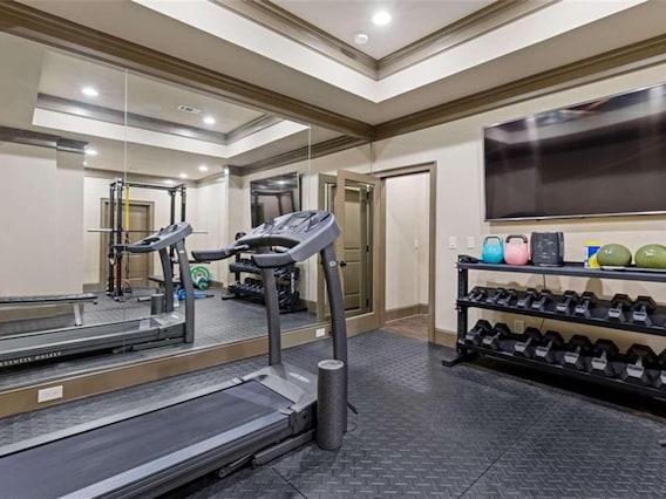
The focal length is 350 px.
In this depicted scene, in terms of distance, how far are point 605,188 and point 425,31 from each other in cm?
221

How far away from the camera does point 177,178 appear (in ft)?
15.0

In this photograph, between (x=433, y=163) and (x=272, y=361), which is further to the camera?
(x=433, y=163)

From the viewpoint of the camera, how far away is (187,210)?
4520 mm

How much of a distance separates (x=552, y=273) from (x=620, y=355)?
0.80 metres

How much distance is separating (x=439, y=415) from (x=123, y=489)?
6.64 feet

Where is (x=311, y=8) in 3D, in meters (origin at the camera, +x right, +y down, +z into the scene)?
(-0.18, -2.11, 3.11)

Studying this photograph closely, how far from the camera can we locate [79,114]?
3.83 meters

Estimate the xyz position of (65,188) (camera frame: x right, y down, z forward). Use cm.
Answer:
(-278, -64, 381)

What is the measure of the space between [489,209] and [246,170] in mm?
3416

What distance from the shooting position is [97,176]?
3761mm

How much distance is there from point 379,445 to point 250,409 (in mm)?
854

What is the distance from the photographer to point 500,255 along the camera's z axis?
11.3 feet

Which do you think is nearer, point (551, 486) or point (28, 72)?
point (551, 486)

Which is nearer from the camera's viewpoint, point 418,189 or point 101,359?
point 101,359

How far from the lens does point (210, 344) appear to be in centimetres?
379

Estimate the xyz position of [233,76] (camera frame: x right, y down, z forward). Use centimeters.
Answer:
(-98, -172, 357)

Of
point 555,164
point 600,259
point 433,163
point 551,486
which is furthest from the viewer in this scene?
point 433,163

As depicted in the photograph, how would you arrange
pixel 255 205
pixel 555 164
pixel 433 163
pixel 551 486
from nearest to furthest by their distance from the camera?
pixel 551 486, pixel 555 164, pixel 433 163, pixel 255 205

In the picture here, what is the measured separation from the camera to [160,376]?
10.9ft

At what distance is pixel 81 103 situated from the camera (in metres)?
3.75

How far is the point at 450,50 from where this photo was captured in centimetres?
339

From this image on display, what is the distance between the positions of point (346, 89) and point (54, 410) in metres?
3.83
